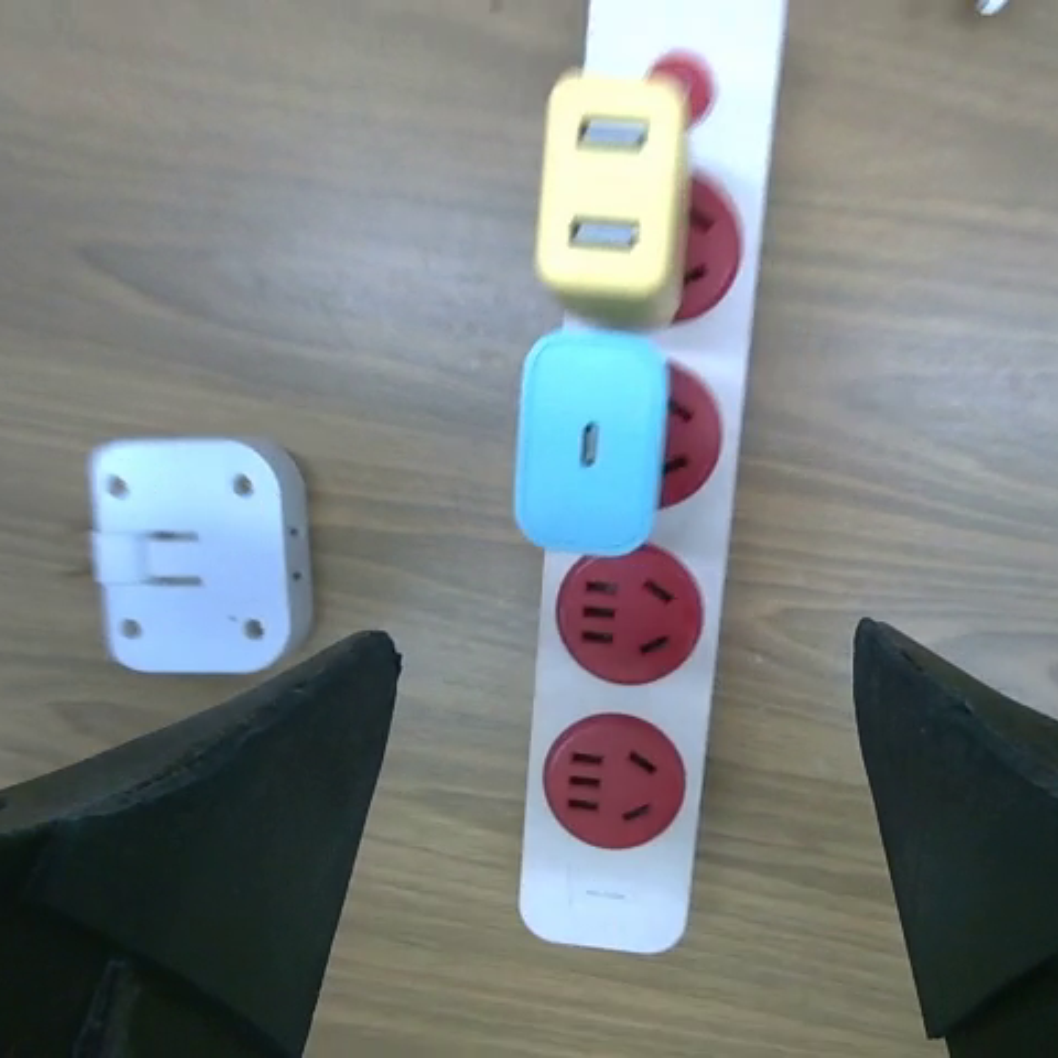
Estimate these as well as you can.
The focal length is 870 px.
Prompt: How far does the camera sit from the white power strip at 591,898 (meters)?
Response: approximately 0.230m

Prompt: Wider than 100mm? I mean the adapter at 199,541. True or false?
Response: false

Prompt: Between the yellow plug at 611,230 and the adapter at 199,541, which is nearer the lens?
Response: the yellow plug

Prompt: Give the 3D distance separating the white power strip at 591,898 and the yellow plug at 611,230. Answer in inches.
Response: approximately 6.6in

